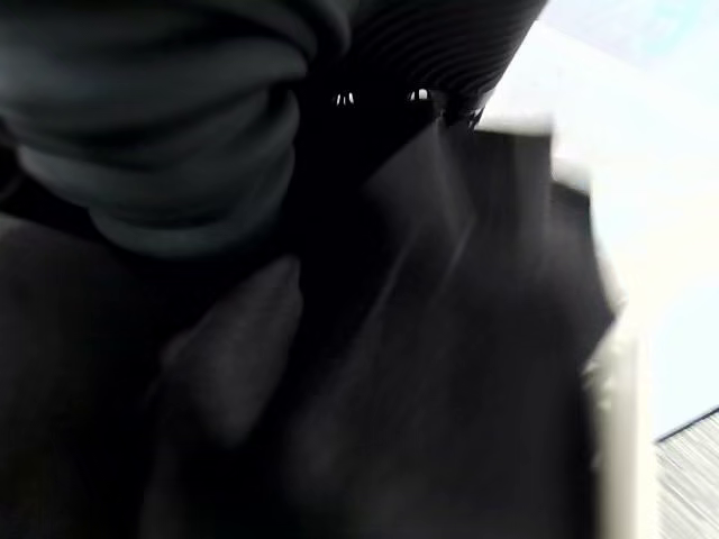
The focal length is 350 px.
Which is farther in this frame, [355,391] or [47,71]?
[355,391]

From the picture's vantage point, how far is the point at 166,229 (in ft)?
0.242

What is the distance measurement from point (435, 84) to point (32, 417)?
0.390ft

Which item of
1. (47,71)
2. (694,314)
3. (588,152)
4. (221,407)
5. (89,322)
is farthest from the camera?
(588,152)

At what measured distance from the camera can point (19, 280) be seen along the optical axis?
0.101 metres

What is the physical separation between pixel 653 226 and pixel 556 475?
143 millimetres

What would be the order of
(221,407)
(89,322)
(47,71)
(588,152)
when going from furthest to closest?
(588,152), (89,322), (221,407), (47,71)

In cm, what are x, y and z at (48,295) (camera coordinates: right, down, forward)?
(-7.4, 0.3, 9.0)

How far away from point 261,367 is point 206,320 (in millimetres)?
18

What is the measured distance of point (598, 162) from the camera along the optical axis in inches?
7.59

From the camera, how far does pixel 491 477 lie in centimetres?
8.2

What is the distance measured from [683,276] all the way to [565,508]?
0.121 meters

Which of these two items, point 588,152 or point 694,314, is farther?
point 588,152

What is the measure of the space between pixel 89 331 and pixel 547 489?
12.3 cm

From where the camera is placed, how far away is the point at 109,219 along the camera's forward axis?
7.1 cm

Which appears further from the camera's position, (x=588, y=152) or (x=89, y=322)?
(x=588, y=152)

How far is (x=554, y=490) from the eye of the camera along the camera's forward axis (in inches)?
3.88

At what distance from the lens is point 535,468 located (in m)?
0.089

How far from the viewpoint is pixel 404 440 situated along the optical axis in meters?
0.072

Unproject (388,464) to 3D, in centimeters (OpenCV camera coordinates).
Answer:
(0.8, 3.4, 6.7)

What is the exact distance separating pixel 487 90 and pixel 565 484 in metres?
0.108

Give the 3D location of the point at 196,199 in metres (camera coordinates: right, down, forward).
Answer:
(-0.027, -0.016, 0.066)

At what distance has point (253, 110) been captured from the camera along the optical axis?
0.191ft
